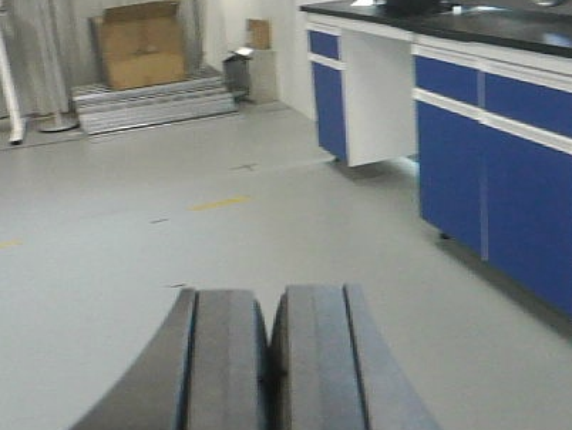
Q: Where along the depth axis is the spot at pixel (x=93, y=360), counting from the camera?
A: About 189 centimeters
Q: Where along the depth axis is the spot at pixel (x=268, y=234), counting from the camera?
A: About 261 centimeters
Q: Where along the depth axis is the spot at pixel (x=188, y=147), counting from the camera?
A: About 383 centimeters
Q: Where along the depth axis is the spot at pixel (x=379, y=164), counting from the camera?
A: About 327 centimeters
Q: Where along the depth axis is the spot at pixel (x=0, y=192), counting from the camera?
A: About 333 centimeters
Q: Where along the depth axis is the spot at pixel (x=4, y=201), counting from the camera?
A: About 321 centimeters
